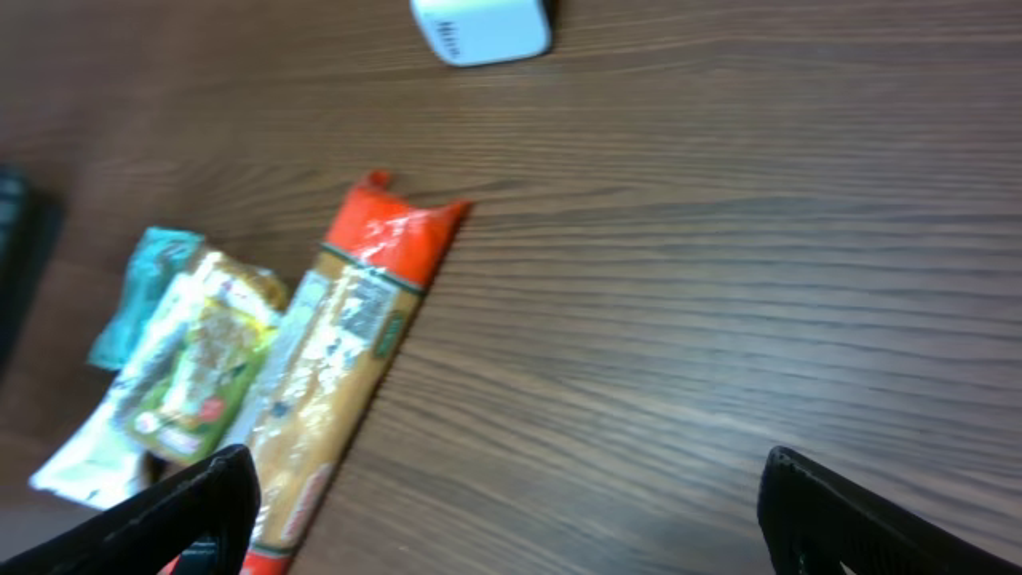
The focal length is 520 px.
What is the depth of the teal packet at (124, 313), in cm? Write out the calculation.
True size ≈ 13.2 cm
Opposite edges: (92, 365), (178, 230)
Apparent size = √((178 − 92)² + (365 − 230)²) = 160 px
Distance = focal length × true size ÷ apparent size = 520 × 13.2 ÷ 160 = 42.9 cm
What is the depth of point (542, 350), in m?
0.304
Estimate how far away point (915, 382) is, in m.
0.230
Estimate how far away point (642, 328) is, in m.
0.285
